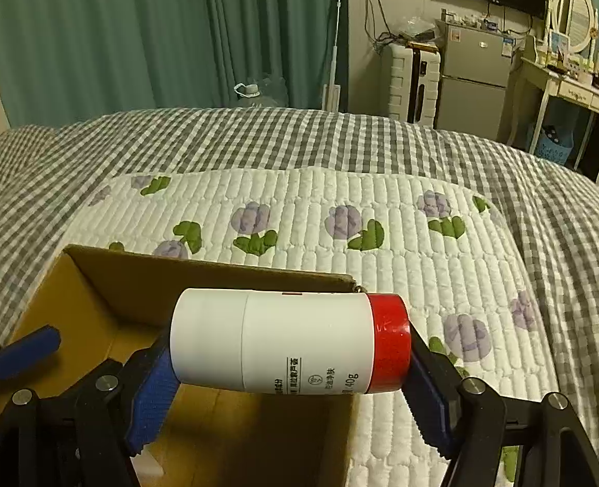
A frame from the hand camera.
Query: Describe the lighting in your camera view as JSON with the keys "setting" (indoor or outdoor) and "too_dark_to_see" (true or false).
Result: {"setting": "indoor", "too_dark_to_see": false}
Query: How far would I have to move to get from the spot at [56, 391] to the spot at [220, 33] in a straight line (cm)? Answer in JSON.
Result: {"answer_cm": 228.2}
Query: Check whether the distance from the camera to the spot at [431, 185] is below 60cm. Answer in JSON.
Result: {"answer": true}
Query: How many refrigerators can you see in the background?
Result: I can see one refrigerator in the background.
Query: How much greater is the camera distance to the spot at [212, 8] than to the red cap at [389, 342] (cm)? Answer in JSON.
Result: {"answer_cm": 158.8}
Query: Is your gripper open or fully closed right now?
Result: My gripper is partly open, with its fingers apart on either side of the white bottle.
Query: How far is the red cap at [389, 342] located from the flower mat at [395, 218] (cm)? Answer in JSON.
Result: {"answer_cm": 26.7}
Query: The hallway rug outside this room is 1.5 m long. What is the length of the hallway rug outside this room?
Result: The hallway rug is 1.5 m long.
